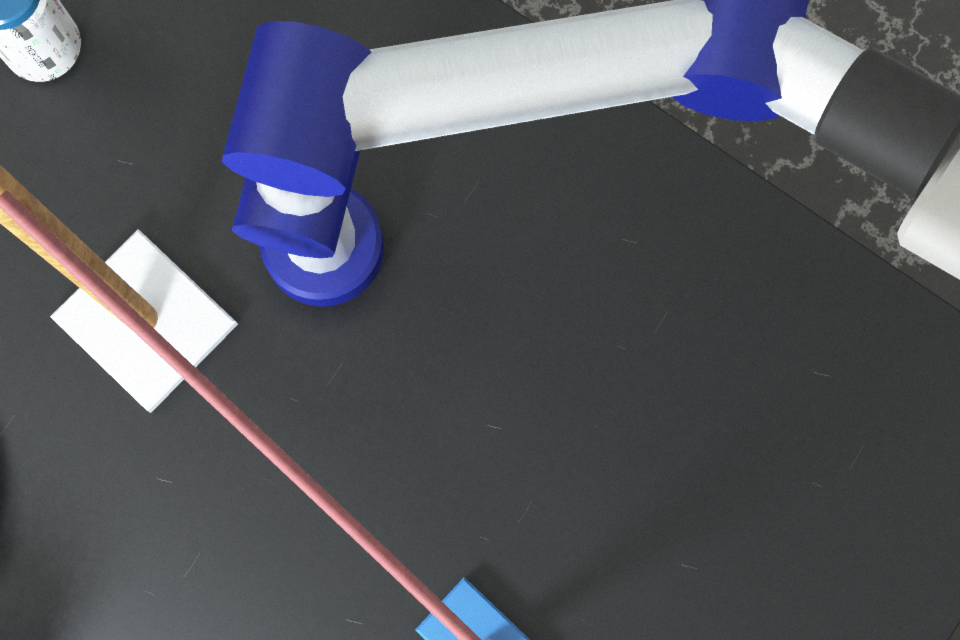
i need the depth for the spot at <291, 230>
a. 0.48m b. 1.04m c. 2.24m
b.

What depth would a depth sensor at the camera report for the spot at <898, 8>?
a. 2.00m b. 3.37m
a.

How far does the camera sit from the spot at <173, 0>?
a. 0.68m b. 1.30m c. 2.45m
b.

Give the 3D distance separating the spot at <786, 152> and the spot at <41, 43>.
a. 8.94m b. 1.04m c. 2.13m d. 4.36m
b.

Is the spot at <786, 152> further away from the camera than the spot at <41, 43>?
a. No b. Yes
b.

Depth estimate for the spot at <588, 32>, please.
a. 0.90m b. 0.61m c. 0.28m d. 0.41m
a.

